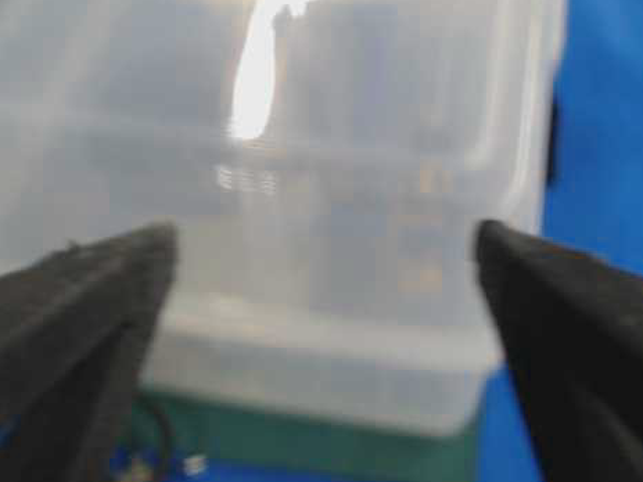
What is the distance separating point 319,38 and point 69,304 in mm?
358

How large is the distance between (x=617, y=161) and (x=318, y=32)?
163mm

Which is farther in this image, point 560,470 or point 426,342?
point 426,342

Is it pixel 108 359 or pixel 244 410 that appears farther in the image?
pixel 244 410

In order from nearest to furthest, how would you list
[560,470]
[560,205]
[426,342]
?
[560,470] → [426,342] → [560,205]

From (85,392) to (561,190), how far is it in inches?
11.87

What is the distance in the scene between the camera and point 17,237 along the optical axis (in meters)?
0.32

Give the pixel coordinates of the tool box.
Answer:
(305, 132)

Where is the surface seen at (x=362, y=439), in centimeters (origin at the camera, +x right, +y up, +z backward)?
(1.5, -7.3, -32.6)

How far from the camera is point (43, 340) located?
10.8 centimetres

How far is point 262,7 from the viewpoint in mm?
465

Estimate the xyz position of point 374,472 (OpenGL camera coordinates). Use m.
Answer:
(0.019, -0.083, -0.318)

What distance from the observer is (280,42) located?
1.479 feet

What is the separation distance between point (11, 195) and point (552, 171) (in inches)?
9.23

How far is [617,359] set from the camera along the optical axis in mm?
103

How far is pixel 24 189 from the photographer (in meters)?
0.32

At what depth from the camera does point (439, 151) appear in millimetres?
400

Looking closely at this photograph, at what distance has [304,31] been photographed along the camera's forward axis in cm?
45.6
